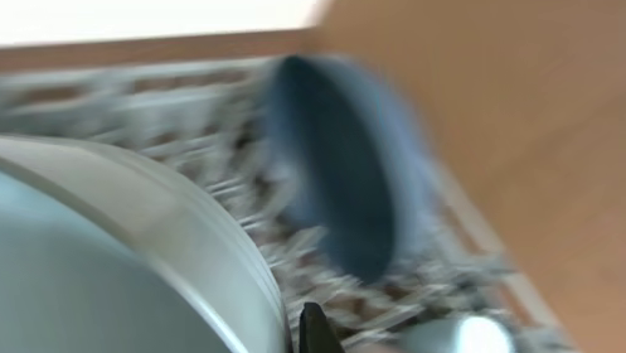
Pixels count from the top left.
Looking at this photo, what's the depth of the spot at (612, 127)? around 46.0 cm
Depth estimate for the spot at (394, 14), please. around 61.0 cm
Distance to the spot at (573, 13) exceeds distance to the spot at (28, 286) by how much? around 33.9 cm
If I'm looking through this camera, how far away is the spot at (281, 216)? around 45.2 cm
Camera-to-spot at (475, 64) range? around 54.5 cm
